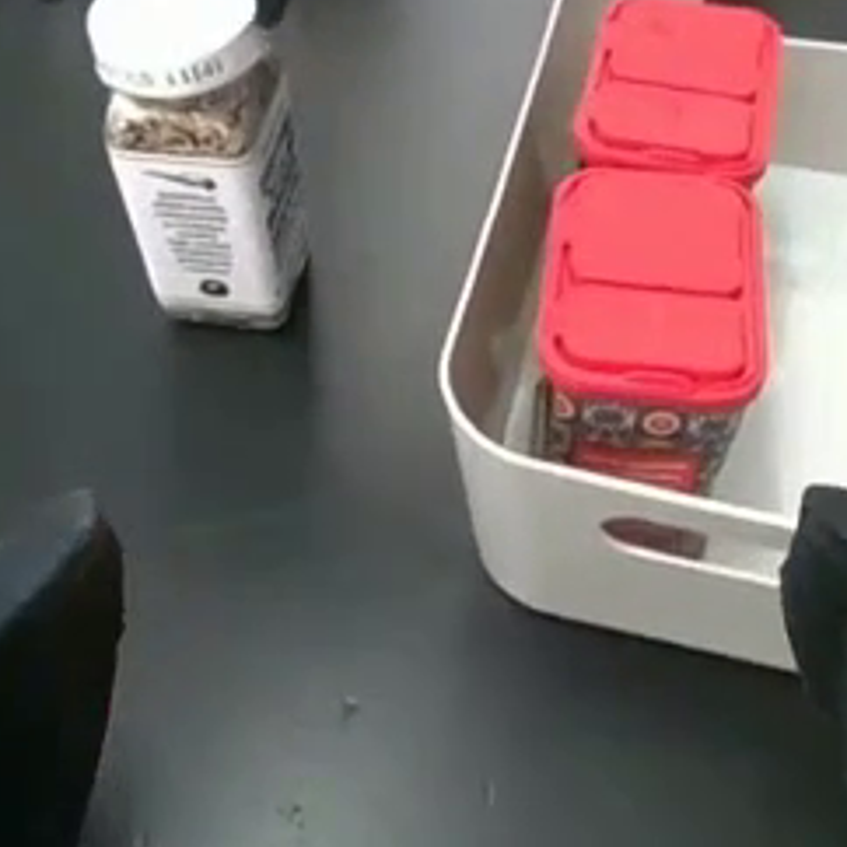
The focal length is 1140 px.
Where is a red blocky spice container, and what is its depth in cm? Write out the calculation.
Pixel: (652, 302)
Edges: (541, 321), (768, 340)
Span in the image = sqrt((768 - 541)^2 + (340 - 321)^2) = 228 px
Real span: about 4.8 cm
Depth = focal length * real span / span in the image = 1140 * 4.8 / 228 = 24.0 cm
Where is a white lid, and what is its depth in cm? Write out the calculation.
Pixel: (176, 40)
Edges: (91, 49), (254, 8)
Span in the image = sqrt((254 - 91)^2 + (49 - 8)^2) = 168 px
Real span: about 4.2 cm
Depth = focal length * real span / span in the image = 1140 * 4.2 / 168 = 28.5 cm
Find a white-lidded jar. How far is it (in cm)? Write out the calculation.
Pixel: (201, 134)
Edges: (112, 161), (292, 131)
Span in the image = sqrt((292 - 112)^2 + (161 - 131)^2) = 182 px
Real span: about 5.1 cm
Depth = focal length * real span / span in the image = 1140 * 5.1 / 182 = 31.9 cm
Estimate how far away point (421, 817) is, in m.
0.268
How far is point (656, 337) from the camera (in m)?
0.242
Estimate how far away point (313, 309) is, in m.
0.369
